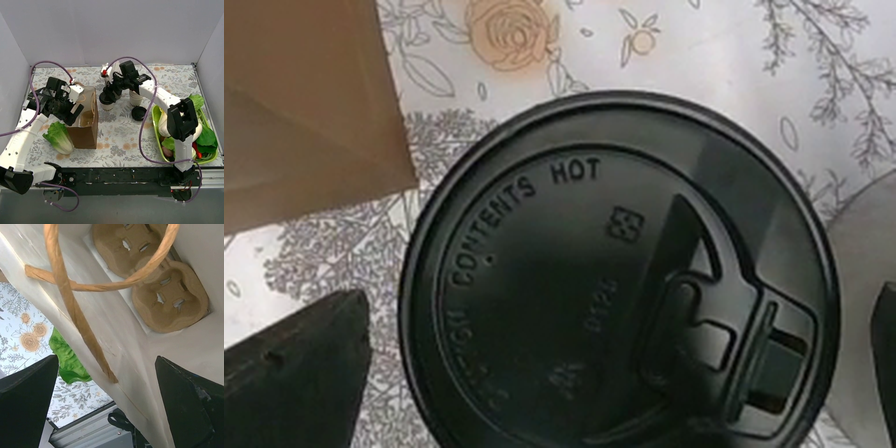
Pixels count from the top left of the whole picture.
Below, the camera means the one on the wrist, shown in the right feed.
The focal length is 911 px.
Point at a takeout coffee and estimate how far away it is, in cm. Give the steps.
Position in the image: (617, 308)
Opposite edges: (400, 314), (838, 314)
Apparent span = 838 - 400 = 438 px
Real span ≈ 8.5 cm
Depth = focal length * real span / apparent span = 911 * 8.5 / 438 = 17.7 cm
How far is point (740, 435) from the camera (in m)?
0.17
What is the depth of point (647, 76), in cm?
29.9
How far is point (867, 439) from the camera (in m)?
0.27
